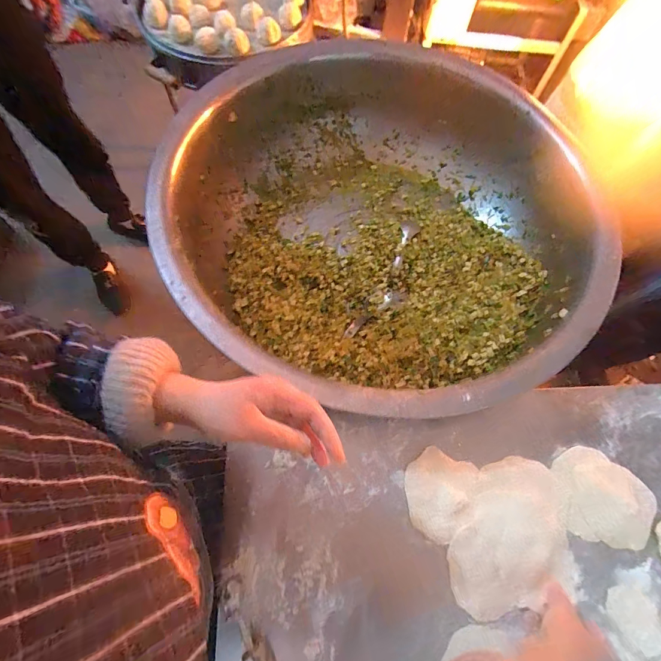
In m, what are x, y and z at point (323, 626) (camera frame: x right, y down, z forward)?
(-0.008, 0.345, 0.404)

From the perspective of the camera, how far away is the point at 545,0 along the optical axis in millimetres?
1566

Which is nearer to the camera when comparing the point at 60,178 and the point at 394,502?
the point at 394,502

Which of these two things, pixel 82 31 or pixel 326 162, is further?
pixel 82 31

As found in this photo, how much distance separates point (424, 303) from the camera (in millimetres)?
678

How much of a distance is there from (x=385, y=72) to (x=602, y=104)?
77.3 cm

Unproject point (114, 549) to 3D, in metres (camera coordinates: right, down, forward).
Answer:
(-0.116, 0.117, 0.186)

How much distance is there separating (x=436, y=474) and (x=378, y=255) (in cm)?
41.9

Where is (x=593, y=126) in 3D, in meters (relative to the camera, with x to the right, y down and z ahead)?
(0.824, -0.642, 1.087)

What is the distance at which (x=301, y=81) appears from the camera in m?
0.73

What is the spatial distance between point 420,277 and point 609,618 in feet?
1.82

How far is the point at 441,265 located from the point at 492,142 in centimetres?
32.2

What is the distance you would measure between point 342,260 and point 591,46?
3.616 ft

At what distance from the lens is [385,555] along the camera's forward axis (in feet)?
1.43

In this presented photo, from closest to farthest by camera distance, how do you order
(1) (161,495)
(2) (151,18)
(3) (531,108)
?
(1) (161,495) < (3) (531,108) < (2) (151,18)

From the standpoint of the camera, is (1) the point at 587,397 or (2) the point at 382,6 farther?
(2) the point at 382,6

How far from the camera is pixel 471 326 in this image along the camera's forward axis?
1.964 feet

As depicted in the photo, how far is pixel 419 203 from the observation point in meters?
0.78

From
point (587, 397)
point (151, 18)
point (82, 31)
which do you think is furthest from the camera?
point (82, 31)

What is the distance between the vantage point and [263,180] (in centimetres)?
74.9

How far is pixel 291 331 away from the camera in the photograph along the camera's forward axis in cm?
56.3

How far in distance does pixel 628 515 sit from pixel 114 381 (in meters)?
0.62

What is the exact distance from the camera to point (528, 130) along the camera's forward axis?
2.327 feet
